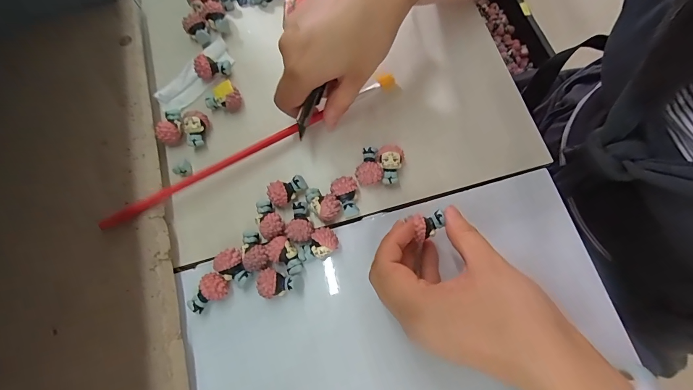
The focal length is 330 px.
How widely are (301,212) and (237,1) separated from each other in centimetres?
22.5

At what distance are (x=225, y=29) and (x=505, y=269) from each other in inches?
11.92

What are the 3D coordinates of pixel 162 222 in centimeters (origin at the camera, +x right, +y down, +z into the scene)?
(-13.6, 2.1, 24.7)

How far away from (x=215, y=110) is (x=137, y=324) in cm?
17.3

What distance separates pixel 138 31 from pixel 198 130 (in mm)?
120

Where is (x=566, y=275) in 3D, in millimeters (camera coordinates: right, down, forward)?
(151, 55, 229)

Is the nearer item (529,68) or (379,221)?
(379,221)

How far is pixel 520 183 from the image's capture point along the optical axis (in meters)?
0.25

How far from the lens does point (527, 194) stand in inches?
9.83

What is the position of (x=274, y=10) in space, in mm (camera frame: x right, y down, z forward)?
(-68, -175, 316)

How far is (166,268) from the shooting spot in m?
0.24

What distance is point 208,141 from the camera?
280 mm

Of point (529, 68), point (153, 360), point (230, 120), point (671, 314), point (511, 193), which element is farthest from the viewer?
point (529, 68)

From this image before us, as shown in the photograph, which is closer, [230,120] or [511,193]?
[511,193]

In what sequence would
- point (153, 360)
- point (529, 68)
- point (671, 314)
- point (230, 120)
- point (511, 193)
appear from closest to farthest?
point (153, 360)
point (511, 193)
point (230, 120)
point (671, 314)
point (529, 68)

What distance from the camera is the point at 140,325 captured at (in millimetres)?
225

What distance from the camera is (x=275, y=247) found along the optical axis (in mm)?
230

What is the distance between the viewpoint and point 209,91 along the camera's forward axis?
0.30m

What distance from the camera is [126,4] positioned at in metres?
0.30

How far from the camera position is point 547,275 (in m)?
0.23

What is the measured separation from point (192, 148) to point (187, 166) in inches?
0.59

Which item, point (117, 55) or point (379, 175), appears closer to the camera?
point (379, 175)

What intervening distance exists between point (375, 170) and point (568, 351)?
15.3 cm
